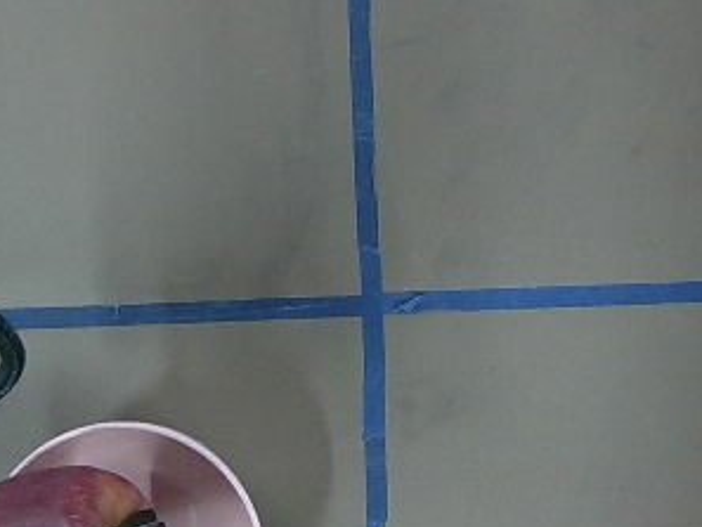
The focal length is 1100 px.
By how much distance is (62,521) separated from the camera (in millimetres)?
360

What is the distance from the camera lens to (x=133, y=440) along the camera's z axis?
49.9 cm

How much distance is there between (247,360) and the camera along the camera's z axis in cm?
50.8

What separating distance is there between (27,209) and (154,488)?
14.1 centimetres

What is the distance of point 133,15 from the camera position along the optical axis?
497 mm

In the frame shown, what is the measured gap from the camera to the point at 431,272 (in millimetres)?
507

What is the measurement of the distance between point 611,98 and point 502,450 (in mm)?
170

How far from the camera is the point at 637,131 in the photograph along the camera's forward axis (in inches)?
19.86

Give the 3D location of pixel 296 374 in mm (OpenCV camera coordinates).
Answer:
(-25, 52, 508)

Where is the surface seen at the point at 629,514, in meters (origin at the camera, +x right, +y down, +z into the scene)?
(0.130, 0.117, 0.514)

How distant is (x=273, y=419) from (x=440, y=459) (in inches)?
3.16

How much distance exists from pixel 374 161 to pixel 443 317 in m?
0.08

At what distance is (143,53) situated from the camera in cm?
49.8

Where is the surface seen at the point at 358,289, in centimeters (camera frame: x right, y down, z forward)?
(0.3, 1.2, 50.7)

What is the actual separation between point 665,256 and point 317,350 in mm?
166

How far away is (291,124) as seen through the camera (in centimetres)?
50.1

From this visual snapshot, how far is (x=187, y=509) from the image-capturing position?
0.50 metres

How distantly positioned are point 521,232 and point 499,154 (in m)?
0.04
